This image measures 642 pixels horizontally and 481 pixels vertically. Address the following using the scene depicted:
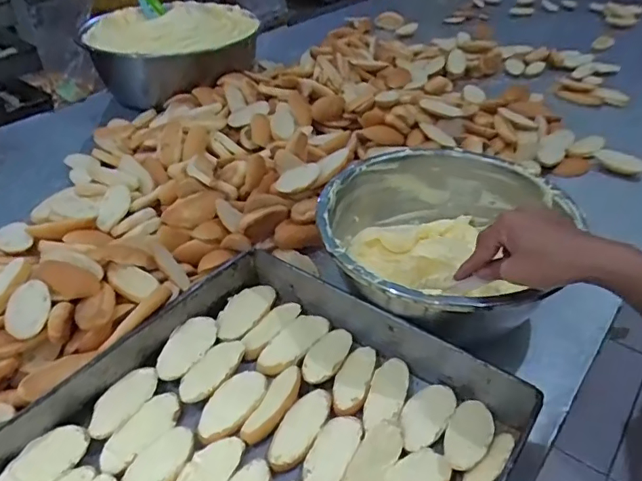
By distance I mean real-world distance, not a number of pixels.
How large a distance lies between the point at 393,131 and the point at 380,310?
1.478ft

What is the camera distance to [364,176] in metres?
0.68

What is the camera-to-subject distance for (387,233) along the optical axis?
712mm

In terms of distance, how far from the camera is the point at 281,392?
0.52 m

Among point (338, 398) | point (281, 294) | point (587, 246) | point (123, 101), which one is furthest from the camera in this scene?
point (123, 101)

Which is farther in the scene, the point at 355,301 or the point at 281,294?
the point at 281,294

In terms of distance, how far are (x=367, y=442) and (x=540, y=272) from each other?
215mm

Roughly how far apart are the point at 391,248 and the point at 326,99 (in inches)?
15.45

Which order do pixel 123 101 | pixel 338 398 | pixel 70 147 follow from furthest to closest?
pixel 123 101 → pixel 70 147 → pixel 338 398

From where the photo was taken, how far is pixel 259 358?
0.56m

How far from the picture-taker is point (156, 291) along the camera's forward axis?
1.827 ft

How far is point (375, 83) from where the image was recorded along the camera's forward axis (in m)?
1.10

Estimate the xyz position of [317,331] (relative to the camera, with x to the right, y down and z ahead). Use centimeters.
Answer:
(-0.4, 10.3, 58.3)

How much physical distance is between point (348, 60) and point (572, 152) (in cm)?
49.9

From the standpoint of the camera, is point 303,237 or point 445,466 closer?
point 445,466

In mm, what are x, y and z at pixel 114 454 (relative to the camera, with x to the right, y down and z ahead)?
(-190, 197, 470)

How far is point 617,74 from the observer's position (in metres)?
1.32

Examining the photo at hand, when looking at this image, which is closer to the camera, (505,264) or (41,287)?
(505,264)

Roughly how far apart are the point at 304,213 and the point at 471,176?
23.1cm

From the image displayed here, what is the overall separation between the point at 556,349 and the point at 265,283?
0.34 meters

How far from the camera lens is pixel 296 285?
60.3 cm

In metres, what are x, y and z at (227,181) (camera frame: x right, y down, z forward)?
(-0.134, -0.085, 0.742)

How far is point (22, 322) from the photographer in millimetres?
499
